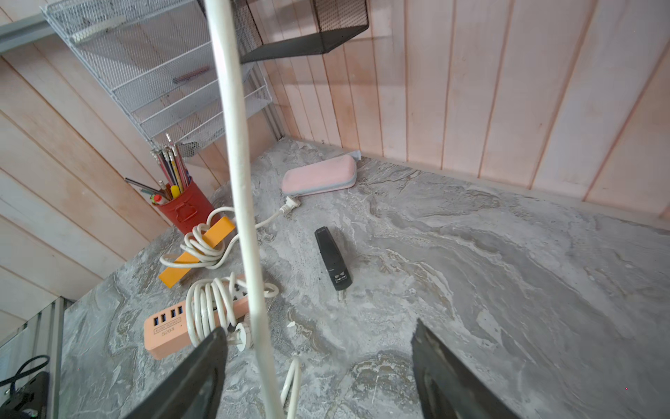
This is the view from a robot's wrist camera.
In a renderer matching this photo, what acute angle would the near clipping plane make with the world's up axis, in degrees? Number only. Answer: 42
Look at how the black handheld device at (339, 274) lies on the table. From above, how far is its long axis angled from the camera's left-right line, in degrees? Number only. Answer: 70
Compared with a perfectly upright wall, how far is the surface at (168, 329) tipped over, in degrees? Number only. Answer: 72
